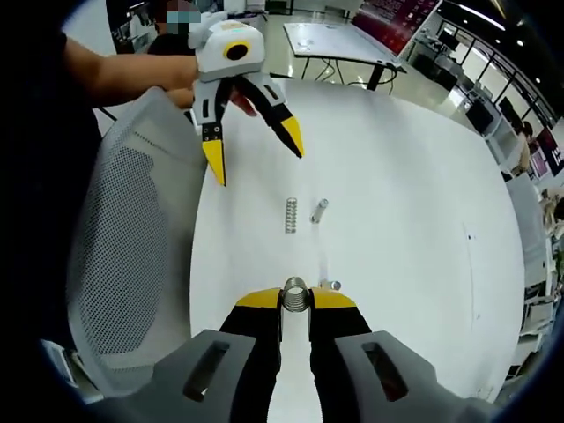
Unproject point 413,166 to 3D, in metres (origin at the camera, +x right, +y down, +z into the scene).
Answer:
(0.285, -0.097, 0.351)

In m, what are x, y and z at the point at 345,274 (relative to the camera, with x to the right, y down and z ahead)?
(0.083, 0.096, 0.252)

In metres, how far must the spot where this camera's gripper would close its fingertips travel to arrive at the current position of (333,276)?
0.142

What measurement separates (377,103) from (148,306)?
693mm

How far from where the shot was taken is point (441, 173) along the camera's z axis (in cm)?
35.6

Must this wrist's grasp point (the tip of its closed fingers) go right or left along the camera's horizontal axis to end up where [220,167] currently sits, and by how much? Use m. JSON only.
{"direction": "left", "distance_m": 0.071}

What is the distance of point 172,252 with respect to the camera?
0.835 ft

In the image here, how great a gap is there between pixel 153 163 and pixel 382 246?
0.383 m

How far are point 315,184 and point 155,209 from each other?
0.264m

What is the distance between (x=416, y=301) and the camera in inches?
9.19

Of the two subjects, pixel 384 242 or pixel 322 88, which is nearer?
pixel 384 242

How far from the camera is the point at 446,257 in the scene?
267 millimetres

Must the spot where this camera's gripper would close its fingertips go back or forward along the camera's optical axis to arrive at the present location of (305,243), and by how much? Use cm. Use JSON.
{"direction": "forward", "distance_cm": 14.2}

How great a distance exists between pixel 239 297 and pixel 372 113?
0.510 m

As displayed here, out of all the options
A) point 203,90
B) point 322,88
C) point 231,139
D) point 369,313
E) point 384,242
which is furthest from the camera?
point 322,88

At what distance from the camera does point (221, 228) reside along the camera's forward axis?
0.269 m

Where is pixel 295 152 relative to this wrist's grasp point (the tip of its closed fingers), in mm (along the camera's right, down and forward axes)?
(4, -126, 83)

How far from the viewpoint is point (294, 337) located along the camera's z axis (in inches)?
8.28

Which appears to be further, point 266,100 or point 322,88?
point 322,88

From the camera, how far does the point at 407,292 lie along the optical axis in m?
0.241

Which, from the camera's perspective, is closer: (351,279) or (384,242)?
(351,279)

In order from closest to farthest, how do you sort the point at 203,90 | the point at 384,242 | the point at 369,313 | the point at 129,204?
the point at 203,90 < the point at 129,204 < the point at 369,313 < the point at 384,242

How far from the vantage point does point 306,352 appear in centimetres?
20.2

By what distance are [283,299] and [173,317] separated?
9.08 inches

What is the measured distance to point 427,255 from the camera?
0.269 metres

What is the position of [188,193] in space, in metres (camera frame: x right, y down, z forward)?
(-0.179, -0.027, 0.297)

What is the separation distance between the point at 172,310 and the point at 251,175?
0.858 feet
